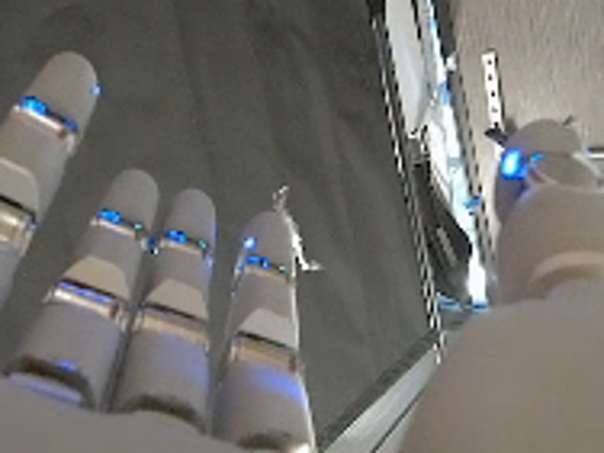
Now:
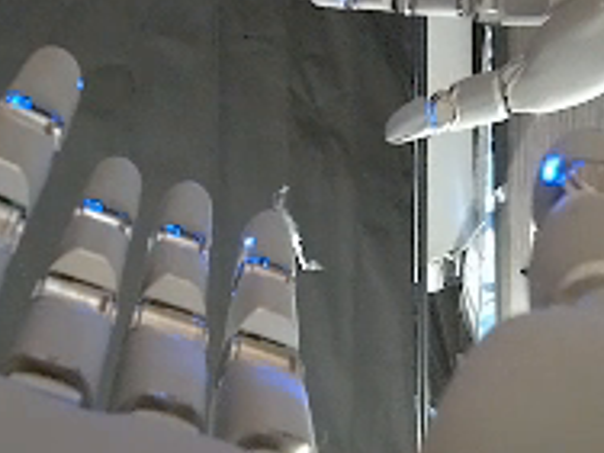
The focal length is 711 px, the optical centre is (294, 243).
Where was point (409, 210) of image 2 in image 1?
[379, 93]
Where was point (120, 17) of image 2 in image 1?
out of view
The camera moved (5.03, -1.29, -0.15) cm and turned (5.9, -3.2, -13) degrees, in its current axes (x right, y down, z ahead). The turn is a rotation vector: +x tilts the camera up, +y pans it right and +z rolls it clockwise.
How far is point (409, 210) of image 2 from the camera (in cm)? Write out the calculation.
In image 1: (379, 93)
Lens distortion: small, but non-square pixels can throw off triangulation
Estimated depth ≈ 112.4 cm
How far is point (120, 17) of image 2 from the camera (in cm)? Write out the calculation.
In image 1: out of view, so can't triangulate
Estimated depth ≈ 76.7 cm
